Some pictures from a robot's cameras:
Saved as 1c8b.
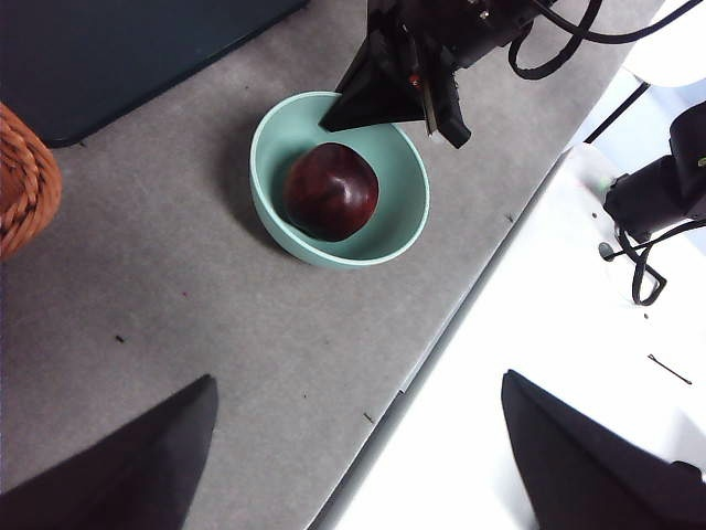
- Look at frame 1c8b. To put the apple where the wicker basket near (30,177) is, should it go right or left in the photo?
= left
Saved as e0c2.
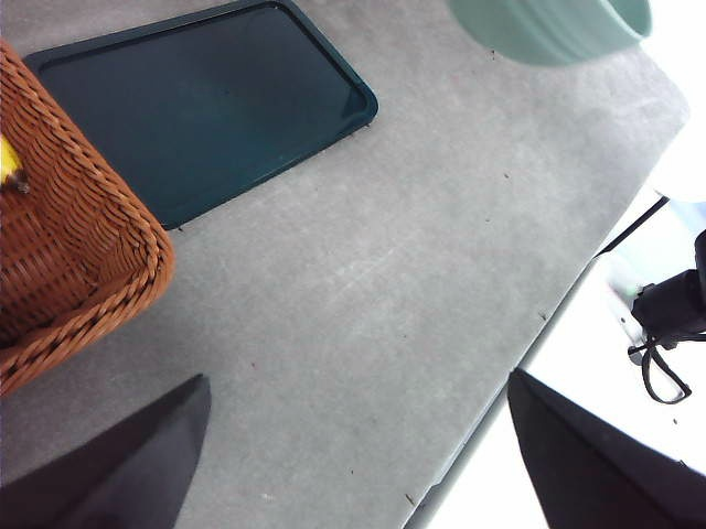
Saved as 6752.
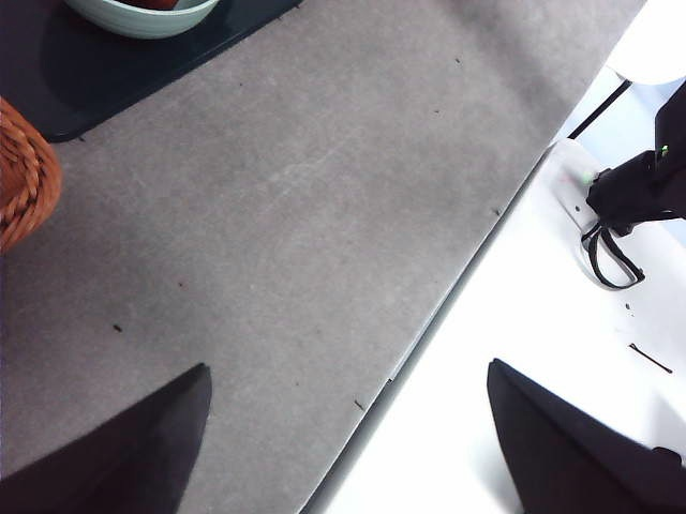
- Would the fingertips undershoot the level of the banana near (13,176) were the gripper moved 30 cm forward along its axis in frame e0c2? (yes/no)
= no
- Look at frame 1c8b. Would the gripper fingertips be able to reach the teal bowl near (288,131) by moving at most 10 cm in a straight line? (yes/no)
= no
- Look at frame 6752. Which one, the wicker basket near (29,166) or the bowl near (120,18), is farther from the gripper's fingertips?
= bowl
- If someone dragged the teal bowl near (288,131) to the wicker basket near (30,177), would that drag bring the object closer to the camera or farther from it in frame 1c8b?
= closer
